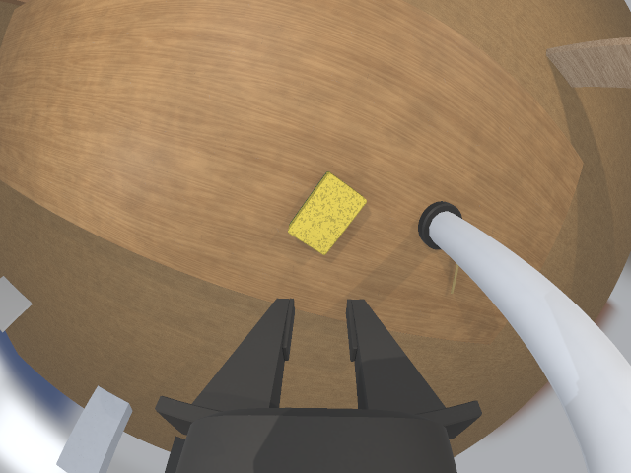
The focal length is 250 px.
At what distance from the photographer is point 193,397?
155.6 centimetres

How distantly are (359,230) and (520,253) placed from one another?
0.436 meters

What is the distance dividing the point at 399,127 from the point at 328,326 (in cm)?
112.8

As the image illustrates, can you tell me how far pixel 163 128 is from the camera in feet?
1.103

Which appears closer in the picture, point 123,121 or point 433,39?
point 433,39

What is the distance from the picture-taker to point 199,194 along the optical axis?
38.4cm

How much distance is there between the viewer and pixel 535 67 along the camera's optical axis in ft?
2.438

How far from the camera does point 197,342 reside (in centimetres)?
129.6

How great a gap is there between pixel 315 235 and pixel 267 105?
0.216 m

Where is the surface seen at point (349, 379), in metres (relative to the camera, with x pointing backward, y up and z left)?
(-1.468, -0.975, -0.231)

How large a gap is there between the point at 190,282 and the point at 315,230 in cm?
101.9

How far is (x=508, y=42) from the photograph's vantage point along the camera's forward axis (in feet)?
2.328

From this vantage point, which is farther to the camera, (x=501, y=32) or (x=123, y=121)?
(x=501, y=32)

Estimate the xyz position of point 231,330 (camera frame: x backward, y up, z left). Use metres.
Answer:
(-1.259, -0.529, 0.474)

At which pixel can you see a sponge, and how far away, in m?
(326, 214), 0.371 m

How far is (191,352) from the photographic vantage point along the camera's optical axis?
1332 millimetres

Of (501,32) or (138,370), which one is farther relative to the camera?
(138,370)

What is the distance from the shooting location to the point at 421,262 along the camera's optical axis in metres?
0.451
